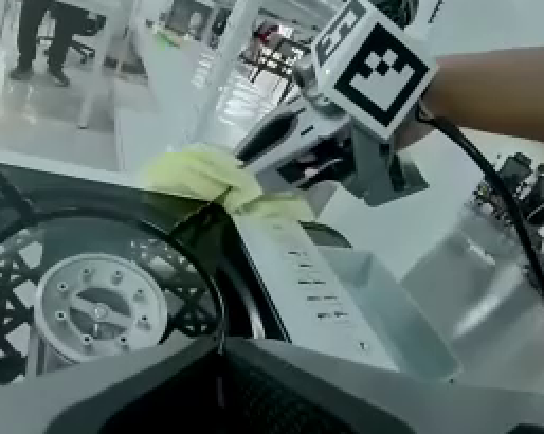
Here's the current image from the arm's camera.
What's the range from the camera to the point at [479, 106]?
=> 225 mm
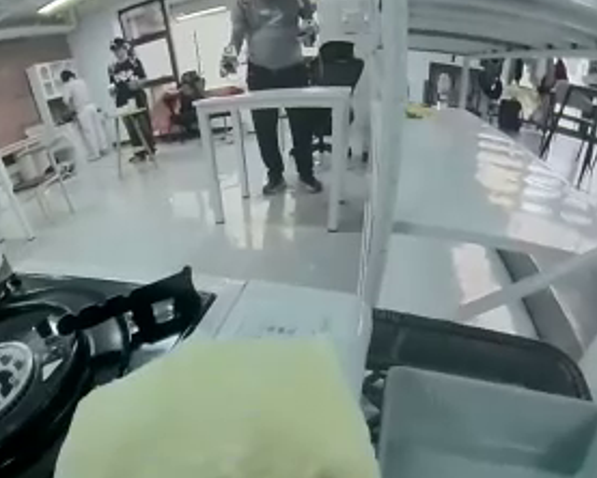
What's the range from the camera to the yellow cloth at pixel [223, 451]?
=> 81 mm
